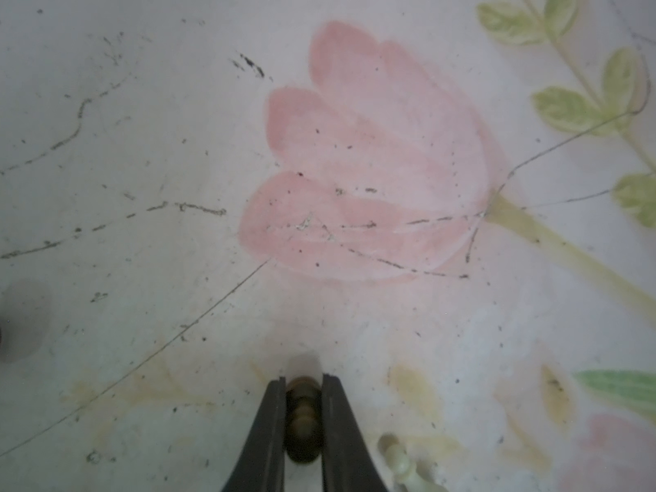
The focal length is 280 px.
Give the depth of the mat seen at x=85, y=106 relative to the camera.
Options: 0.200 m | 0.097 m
0.097 m
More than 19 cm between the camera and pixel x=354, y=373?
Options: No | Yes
No
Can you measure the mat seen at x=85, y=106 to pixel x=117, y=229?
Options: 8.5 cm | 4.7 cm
4.7 cm
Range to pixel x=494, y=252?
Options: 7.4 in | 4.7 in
4.7 in
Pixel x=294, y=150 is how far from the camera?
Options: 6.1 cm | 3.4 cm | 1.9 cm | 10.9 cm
10.9 cm
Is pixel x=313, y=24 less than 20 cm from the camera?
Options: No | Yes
Yes
